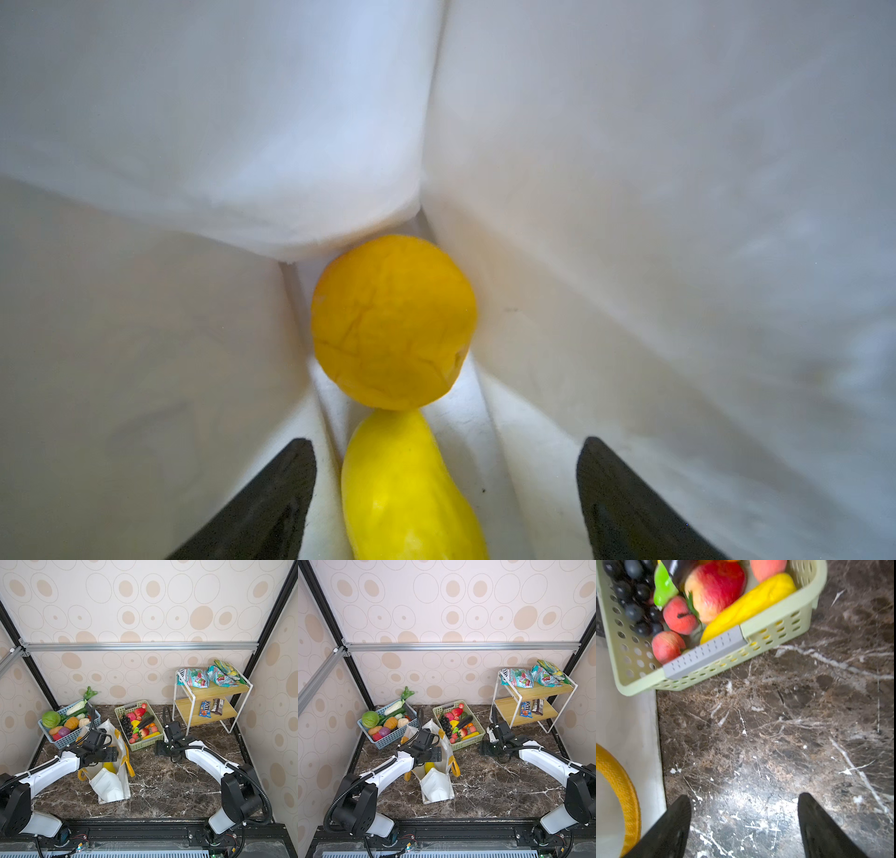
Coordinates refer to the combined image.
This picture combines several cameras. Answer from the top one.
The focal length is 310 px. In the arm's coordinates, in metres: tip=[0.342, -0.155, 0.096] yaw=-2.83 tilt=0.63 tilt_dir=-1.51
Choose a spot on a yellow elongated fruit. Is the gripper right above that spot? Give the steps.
Yellow elongated fruit: pixel (407, 484)
Going straight down, the gripper lands at: (421, 413)
Error right in the picture ≈ -0.008 m
Error up in the picture ≈ -0.024 m
Picture right, in the arm's axes = (cos(yaw), sin(yaw)) = (cos(-2.83), sin(-2.83)) = (-0.952, -0.307)
Picture up, in the arm's axes = (-sin(yaw), cos(yaw)) = (0.307, -0.952)
Move = error right * picture right + error up * picture up = -0.008 * (-0.952, -0.307) + (-0.024) * (0.307, -0.952) = (0.000, 0.025) m
Goal = tip + move = (0.342, -0.155) + (0.000, 0.025) = (0.342, -0.130) m
Distance to move = sqrt(0.000^2 + 0.025^2) = 0.025 m
Lined up (within 0.02 m)? 0.025 >= 0.02, so no
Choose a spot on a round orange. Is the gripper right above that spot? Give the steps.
Round orange: pixel (392, 322)
Going straight down, the gripper lands at: (421, 413)
Error right in the picture ≈ -0.015 m
Error up in the picture ≈ 0.039 m
Picture right, in the arm's axes = (cos(yaw), sin(yaw)) = (cos(-2.83), sin(-2.83)) = (-0.952, -0.307)
Picture up, in the arm's axes = (-sin(yaw), cos(yaw)) = (0.307, -0.952)
Move = error right * picture right + error up * picture up = -0.015 * (-0.952, -0.307) + 0.039 * (0.307, -0.952) = (0.026, -0.033) m
Goal = tip + move = (0.342, -0.155) + (0.026, -0.033) = (0.368, -0.188) m
Distance to move = sqrt(0.026^2 + (-0.033)^2) = 0.042 m
Lined up (within 0.02 m)? 0.042 >= 0.02, so no
